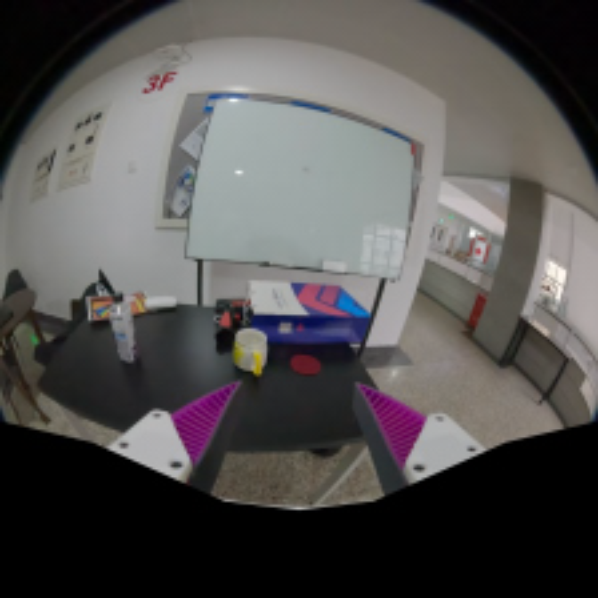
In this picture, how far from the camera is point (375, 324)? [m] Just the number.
2.04
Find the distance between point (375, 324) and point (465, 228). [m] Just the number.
3.64
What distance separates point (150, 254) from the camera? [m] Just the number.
1.41
